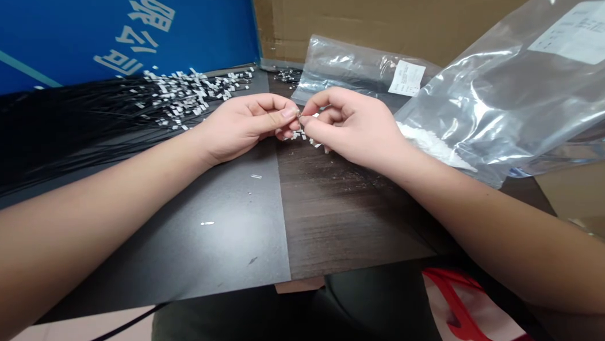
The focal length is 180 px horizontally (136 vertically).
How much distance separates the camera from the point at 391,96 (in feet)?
0.978

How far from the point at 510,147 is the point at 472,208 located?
0.132 m

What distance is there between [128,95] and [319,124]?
0.298 meters

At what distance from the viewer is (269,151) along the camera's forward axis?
26.8cm

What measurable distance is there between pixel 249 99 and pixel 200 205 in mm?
174

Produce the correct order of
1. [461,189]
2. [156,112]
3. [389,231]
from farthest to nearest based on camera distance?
[156,112], [389,231], [461,189]

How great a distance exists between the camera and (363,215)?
0.758ft

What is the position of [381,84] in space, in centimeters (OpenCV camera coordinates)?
(13.6, -19.2, 29.2)

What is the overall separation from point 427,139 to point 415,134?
0.73 inches

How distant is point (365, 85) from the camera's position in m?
0.298

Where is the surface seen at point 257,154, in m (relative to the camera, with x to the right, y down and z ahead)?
(-0.065, -0.031, 0.266)

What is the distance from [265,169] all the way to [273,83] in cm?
24.1

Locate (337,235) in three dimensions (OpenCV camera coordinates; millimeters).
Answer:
(41, 99, 220)

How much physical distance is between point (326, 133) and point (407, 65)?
259 millimetres

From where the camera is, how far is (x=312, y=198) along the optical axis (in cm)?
23.7

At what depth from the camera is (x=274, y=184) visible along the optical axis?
0.244 m

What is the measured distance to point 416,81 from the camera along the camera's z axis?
0.938 feet

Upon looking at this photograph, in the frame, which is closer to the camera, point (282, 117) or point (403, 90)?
point (282, 117)

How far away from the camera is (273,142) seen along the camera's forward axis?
275 mm

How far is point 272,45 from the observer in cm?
29.4

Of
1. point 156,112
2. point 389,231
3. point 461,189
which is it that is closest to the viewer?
point 461,189

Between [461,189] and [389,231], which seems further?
[389,231]
